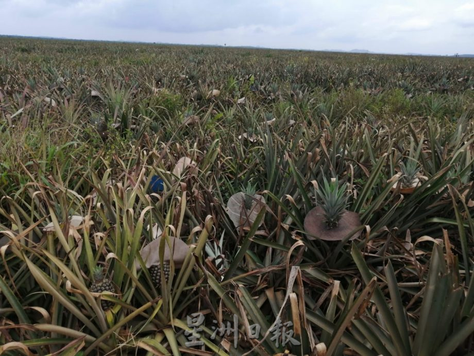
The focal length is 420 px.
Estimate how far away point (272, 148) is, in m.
2.123
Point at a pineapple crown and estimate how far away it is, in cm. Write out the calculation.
Location: (332, 201)
Edge pixels: (331, 178), (334, 227)
Span in the image = sqrt((334 - 331)**2 + (227 - 178)**2) = 49 px
Physical span ~ 18.0 cm
Distance = focal length * physical span / span in the image = 420 * 18.0 / 49 = 154.3 cm
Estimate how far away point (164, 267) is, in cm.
140.1
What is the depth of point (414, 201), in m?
1.706
